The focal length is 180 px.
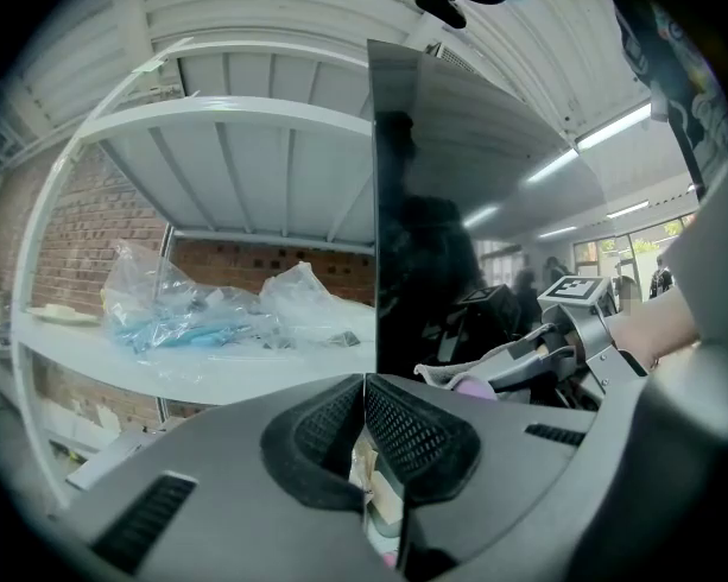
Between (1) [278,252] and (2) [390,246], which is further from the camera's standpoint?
(1) [278,252]

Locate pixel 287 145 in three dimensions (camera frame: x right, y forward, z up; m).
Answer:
(-0.175, 0.324, 0.334)

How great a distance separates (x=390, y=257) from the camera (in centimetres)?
17.7

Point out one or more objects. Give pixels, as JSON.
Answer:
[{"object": "cloth", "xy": [453, 378]}]

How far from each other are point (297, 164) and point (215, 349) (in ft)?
1.521

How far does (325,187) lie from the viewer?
501mm

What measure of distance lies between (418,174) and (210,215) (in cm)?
81.7

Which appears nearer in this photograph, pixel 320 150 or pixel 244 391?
pixel 244 391

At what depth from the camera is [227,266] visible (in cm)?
75.5

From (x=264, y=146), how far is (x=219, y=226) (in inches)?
21.73

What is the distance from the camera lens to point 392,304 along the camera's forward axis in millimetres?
177

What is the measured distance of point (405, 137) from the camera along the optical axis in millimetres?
175

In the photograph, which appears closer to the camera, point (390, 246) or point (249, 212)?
point (390, 246)

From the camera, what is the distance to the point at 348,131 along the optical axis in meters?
0.278

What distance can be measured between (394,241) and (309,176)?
0.431m

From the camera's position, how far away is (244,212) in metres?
0.572

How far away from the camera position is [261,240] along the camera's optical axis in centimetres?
77.2

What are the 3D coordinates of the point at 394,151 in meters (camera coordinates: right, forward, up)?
(0.036, 0.174, 0.161)
